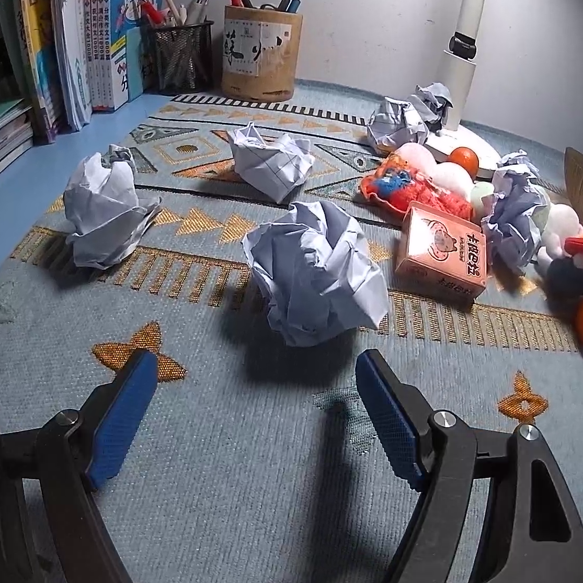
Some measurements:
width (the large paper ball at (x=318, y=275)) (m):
0.047
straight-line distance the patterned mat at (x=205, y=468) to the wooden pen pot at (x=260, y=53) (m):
0.388
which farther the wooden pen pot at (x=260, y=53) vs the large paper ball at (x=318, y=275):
wooden pen pot
